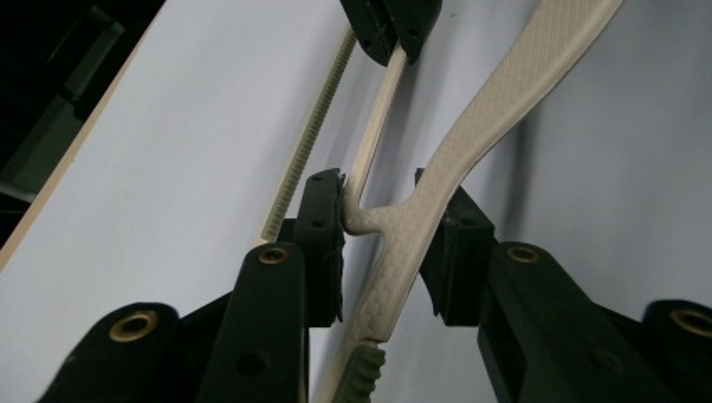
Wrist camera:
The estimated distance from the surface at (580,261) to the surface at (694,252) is 31 mm.
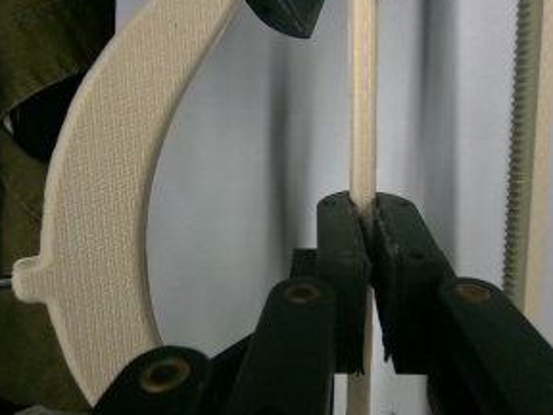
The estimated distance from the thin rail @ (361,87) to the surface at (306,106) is 77 mm.
